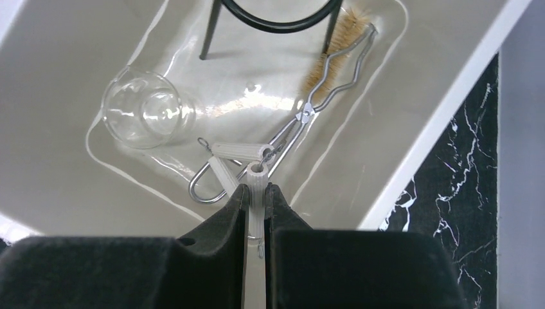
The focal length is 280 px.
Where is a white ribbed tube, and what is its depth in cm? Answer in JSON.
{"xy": [256, 177], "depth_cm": 13.5}
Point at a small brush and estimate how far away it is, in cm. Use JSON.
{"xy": [353, 22], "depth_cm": 27.0}
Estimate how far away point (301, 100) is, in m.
0.279
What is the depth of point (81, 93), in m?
0.198
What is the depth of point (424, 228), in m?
0.319
